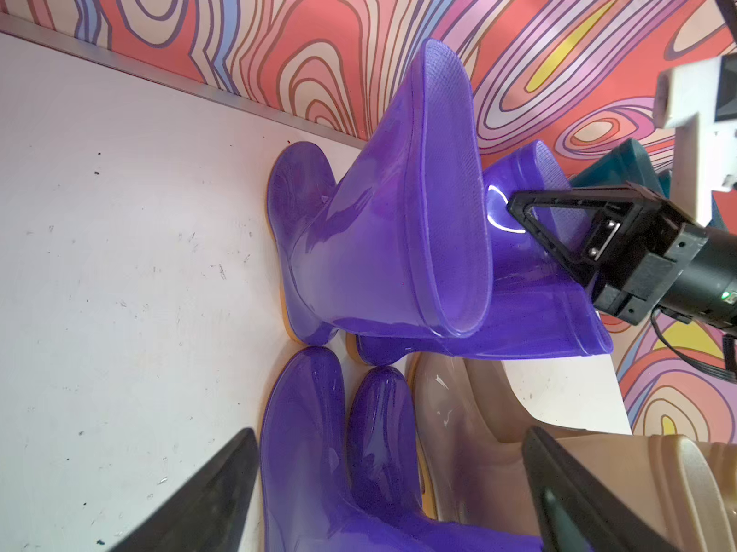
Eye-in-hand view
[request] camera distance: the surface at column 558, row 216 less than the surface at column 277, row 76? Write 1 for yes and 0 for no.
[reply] 1
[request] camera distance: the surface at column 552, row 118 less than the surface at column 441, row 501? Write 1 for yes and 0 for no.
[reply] 0
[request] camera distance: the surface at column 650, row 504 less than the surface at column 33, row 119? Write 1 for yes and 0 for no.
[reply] 1
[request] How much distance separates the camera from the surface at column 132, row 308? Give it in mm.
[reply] 307
